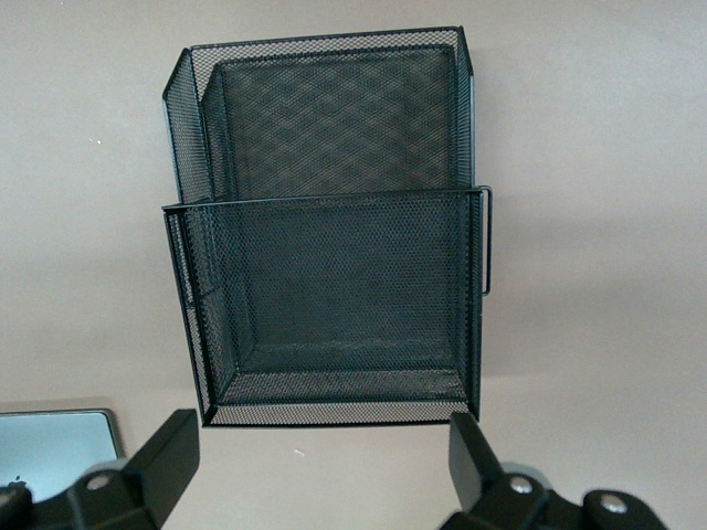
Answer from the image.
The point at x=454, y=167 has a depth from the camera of 45.6 cm.
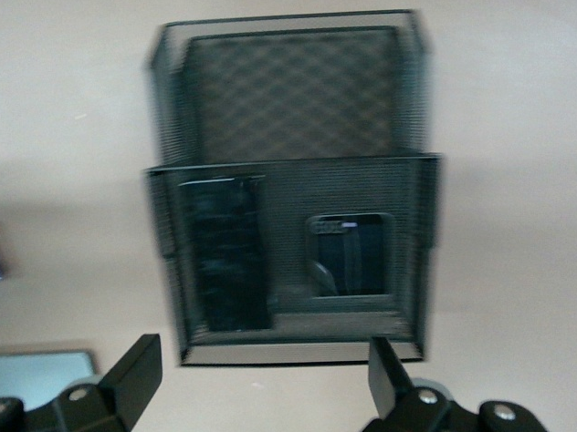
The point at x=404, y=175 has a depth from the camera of 31.5 cm.
